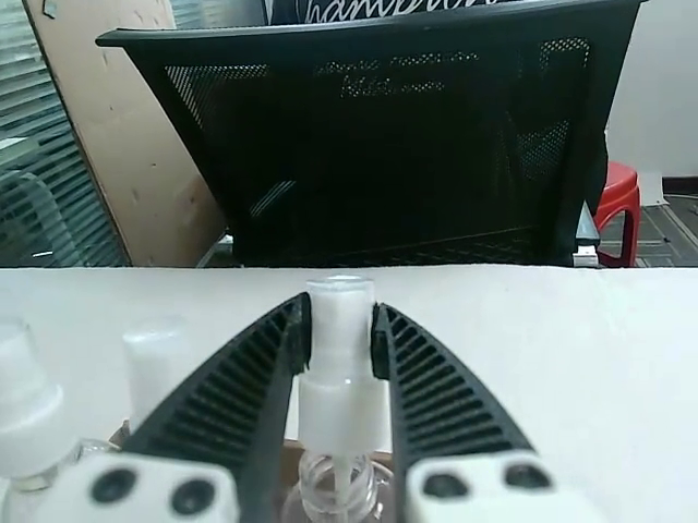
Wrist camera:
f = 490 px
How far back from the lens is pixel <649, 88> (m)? 1.794
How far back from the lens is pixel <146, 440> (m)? 0.086
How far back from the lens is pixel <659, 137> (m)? 1.860
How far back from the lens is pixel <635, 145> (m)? 1.885
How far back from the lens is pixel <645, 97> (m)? 1.810
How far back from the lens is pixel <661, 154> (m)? 1.889
